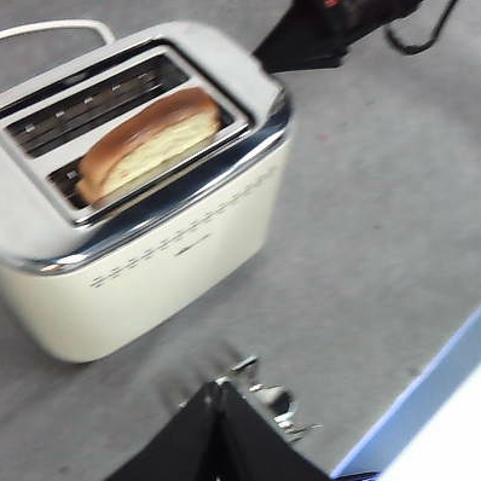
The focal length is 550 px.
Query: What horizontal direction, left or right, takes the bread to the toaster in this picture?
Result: Left
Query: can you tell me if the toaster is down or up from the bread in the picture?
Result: Down
